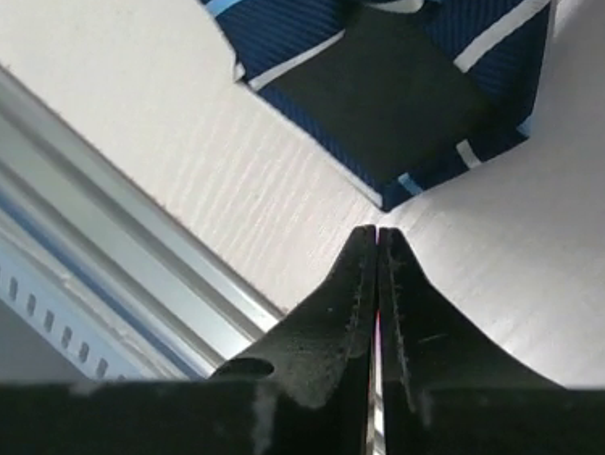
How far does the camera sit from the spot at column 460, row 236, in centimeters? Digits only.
15.9

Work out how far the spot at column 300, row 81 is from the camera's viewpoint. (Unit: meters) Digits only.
0.151

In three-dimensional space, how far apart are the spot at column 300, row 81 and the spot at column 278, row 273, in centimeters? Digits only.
7.5

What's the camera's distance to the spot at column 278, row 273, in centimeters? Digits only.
20.6

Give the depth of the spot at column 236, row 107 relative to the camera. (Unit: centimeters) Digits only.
18.7

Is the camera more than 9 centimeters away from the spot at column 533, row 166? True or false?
true

